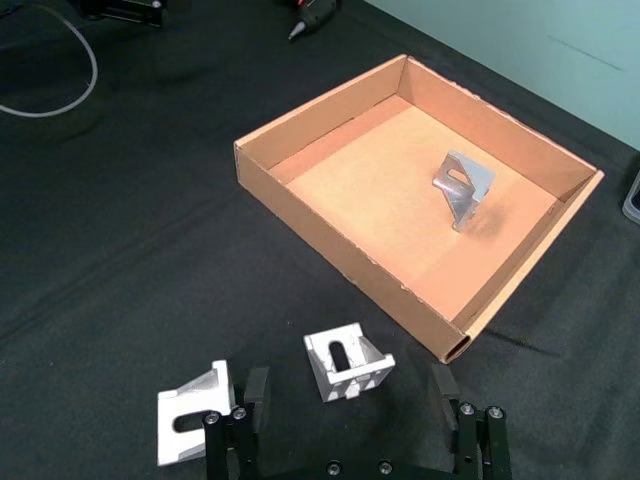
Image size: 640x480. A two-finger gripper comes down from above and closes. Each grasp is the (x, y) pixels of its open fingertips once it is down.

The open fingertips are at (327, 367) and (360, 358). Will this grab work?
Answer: No

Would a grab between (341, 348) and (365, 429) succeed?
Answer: Yes

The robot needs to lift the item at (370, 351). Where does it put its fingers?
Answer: [[294, 370], [388, 347]]

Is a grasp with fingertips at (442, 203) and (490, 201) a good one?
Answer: Yes

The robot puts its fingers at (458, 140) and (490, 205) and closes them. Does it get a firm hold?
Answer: No

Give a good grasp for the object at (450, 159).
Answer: [[438, 199], [490, 197]]

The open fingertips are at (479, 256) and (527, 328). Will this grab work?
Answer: Yes

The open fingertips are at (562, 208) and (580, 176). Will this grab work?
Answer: No

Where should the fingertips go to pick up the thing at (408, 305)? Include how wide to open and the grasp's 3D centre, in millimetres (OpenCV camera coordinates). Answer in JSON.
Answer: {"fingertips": [[505, 244], [549, 276]], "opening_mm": 36, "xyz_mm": [149, 14, 281]}

